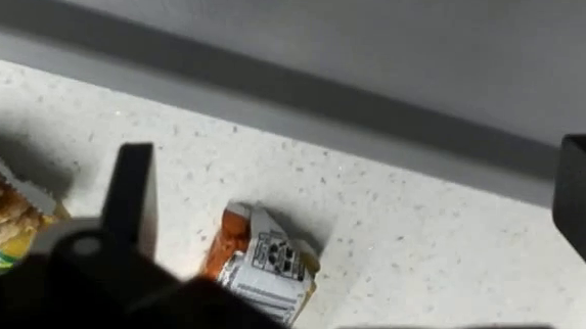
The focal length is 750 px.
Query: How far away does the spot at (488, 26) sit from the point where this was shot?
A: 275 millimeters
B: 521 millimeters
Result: A
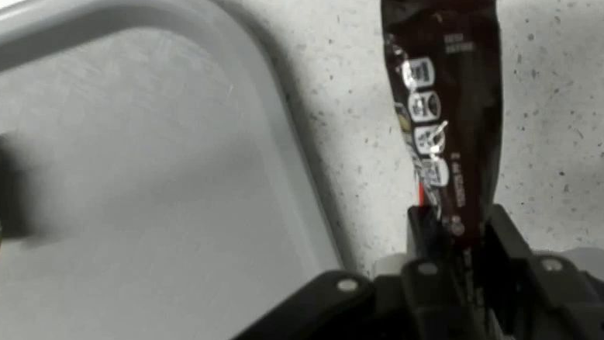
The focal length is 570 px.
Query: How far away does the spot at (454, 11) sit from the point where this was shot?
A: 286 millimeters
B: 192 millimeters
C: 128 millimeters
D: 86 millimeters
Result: C
